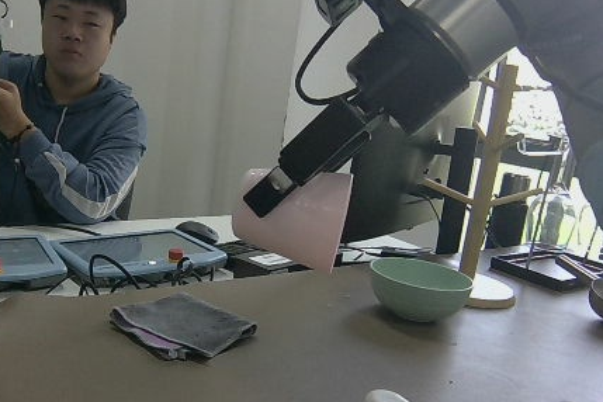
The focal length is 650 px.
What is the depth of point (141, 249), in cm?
128.3
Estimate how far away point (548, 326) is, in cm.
89.8
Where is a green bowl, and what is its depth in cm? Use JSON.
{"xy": [422, 291], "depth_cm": 81.0}
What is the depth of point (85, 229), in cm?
144.0
